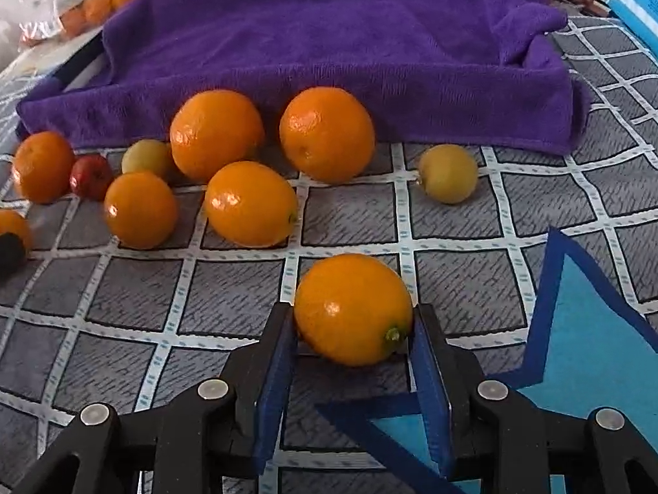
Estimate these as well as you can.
Does the small yellow fruit located at [447, 172] have a width larger than 5 centimetres?
A) No B) Yes
A
Judging from the image, how far is the small red fruit located at [92, 174] from the purple towel located at [447, 52]?
A) 11.3 centimetres B) 72.3 centimetres C) 20.9 centimetres D) 38.9 centimetres
C
I want to know how far the purple towel located at [447, 52] is from the camera.
A) 12.7 centimetres B) 4.1 centimetres C) 7.2 centimetres D) 22.2 centimetres
D
